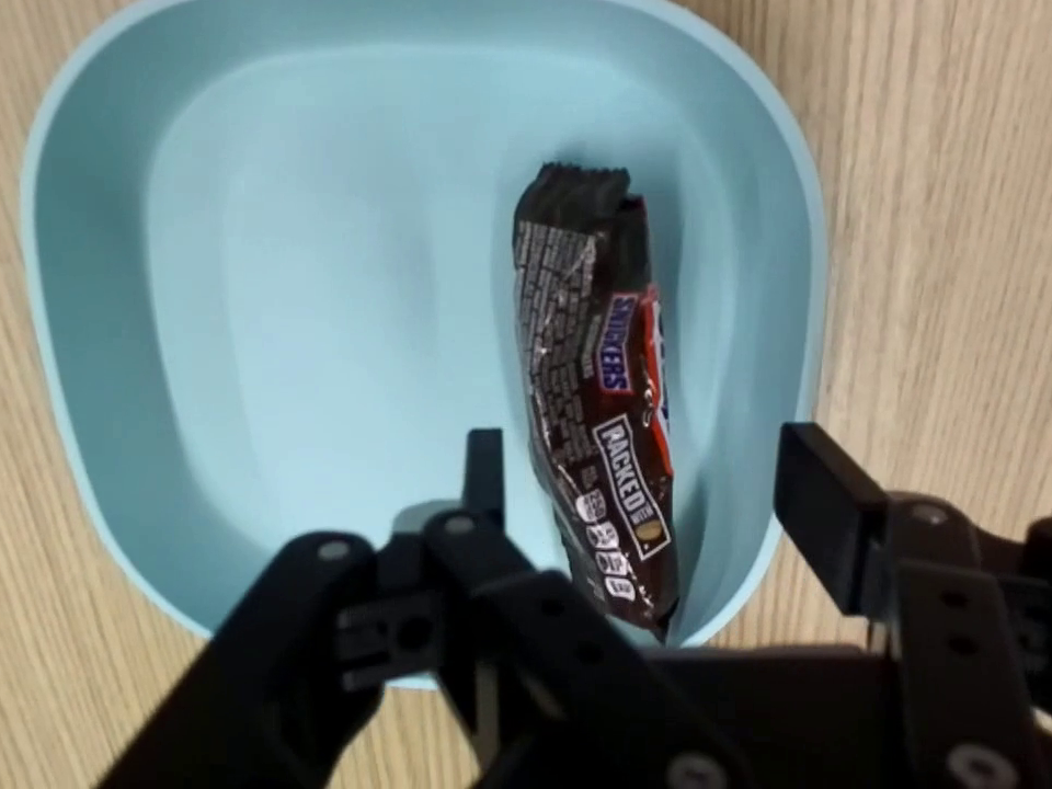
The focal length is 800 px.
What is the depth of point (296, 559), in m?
0.112
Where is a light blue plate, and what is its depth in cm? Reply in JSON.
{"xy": [287, 149], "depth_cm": 20.1}
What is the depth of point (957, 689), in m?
0.078
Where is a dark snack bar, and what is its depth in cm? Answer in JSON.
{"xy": [584, 288], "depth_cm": 17.3}
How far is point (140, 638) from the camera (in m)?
0.276
